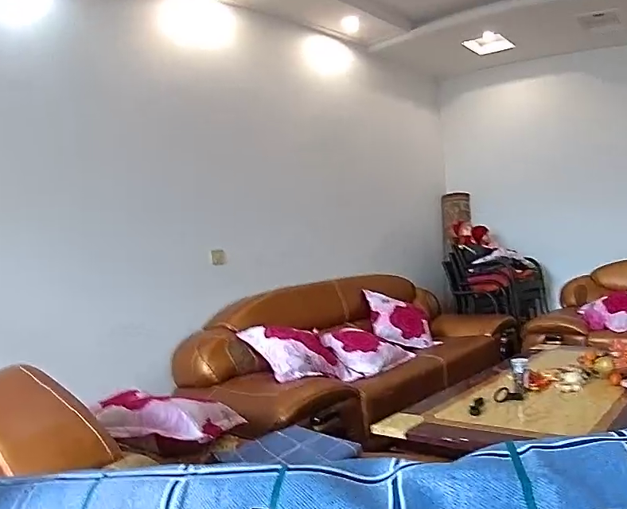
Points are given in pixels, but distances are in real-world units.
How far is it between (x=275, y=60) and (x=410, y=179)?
160.5cm

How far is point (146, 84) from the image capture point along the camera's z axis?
260.1cm

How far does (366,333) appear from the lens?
2.675 m

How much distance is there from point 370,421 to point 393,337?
861 millimetres

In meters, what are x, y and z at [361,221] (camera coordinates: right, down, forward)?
(0.353, -0.249, 3.679)

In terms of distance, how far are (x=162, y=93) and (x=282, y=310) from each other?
1.471 metres

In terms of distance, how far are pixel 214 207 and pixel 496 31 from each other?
8.572ft

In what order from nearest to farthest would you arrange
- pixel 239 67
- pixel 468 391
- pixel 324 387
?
pixel 468 391 → pixel 324 387 → pixel 239 67

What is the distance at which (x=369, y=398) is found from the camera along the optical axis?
2083 millimetres

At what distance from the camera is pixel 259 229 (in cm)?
303.5

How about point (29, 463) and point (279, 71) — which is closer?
point (29, 463)

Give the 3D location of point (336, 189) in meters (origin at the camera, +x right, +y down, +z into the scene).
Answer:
(0.150, -0.471, 3.543)

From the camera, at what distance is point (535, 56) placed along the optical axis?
13.015 ft

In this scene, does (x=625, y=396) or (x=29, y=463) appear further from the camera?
(x=625, y=396)

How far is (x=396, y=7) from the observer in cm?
345.3

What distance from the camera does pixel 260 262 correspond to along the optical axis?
3.007 meters

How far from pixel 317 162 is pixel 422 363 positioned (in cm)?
165.3

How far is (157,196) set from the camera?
259.5cm

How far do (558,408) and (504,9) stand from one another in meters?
3.088

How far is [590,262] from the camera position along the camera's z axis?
358.4 centimetres

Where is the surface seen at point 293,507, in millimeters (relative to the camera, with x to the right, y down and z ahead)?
(-17, 149, 265)

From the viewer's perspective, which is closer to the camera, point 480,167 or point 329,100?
point 329,100

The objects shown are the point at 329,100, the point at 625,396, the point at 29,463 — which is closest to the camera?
the point at 29,463
